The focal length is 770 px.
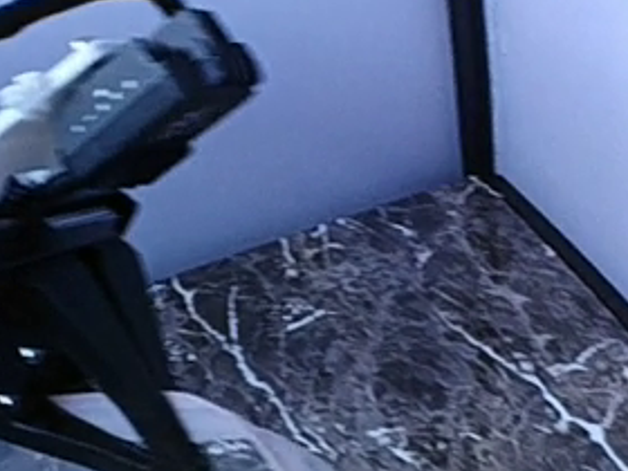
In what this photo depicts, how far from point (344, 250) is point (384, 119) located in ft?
0.523

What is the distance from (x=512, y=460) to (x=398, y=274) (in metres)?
0.234

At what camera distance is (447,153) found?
87.7 cm

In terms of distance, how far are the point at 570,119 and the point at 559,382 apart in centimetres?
24.7

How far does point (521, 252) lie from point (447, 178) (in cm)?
19.6

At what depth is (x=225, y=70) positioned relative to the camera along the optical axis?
186 millimetres

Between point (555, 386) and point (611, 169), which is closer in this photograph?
point (555, 386)

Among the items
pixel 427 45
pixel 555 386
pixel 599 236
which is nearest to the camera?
pixel 555 386

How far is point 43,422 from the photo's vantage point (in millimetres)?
223

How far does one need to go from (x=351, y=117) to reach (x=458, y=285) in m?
0.224

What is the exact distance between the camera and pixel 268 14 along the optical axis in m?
0.726

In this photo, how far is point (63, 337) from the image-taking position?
205 mm

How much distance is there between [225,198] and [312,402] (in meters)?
0.281

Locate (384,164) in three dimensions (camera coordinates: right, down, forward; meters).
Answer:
(0.079, -0.079, 0.856)

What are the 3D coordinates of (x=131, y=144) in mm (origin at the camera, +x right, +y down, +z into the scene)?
(-46, -24, 191)

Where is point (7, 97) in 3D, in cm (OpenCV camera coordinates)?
(-8.1, -3.9, 19.3)

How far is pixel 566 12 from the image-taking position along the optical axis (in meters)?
0.635

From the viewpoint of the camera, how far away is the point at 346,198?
0.865 m

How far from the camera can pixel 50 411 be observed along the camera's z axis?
8.97 inches

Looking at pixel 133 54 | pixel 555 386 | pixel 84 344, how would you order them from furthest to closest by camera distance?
1. pixel 555 386
2. pixel 84 344
3. pixel 133 54

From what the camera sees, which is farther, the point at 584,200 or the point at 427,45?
the point at 427,45

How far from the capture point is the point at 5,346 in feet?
0.690

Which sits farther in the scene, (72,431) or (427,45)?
(427,45)
